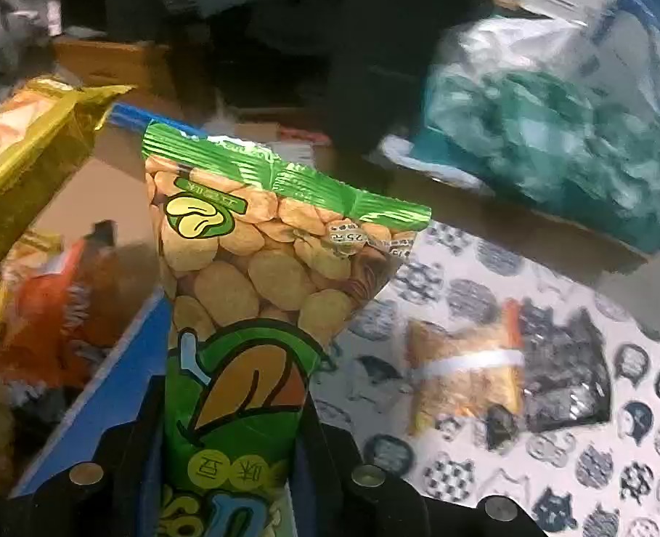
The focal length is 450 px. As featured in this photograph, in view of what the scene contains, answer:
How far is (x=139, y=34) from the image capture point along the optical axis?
54.7 cm

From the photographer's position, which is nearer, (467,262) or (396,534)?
(396,534)

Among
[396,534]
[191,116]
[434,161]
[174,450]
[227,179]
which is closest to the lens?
[396,534]

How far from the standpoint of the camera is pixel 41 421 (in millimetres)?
223

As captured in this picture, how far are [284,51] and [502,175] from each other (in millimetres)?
328

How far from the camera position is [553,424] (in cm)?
28.7

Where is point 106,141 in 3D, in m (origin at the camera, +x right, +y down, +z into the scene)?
(-0.184, -0.110, 0.334)

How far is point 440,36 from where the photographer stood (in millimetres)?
378

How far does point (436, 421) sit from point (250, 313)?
25.4 cm

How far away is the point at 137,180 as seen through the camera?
0.376m

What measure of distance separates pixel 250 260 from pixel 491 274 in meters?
0.285

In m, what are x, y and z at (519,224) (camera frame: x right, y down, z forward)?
(0.221, -0.049, 0.483)

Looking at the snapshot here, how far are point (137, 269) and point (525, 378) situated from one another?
307 mm

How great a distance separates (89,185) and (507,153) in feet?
1.284

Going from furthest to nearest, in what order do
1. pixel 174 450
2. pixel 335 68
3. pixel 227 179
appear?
pixel 335 68, pixel 227 179, pixel 174 450

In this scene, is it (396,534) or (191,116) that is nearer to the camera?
(396,534)

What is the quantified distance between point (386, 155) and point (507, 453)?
1.059 ft

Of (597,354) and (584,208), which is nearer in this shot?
(597,354)

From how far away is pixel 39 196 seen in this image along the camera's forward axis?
0.136m

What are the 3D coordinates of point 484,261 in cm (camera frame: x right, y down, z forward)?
(12.4, -0.6, 34.3)

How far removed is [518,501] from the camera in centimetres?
28.3

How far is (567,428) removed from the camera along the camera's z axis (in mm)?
306

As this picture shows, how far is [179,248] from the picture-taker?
0.096 metres
